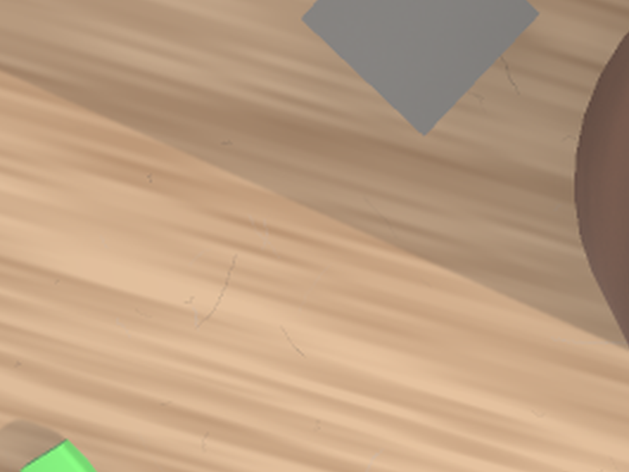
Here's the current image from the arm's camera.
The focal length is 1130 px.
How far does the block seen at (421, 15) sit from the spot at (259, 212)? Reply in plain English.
The actual distance between the spot at (259, 212) and the block seen at (421, 15) is close to 5.6 cm.

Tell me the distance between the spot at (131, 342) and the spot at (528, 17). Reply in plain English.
The spot at (131, 342) and the spot at (528, 17) sit about 10.2 cm from each other.

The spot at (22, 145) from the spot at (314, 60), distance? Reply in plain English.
Measured point to point, the spot at (22, 145) and the spot at (314, 60) are 5.8 cm apart.

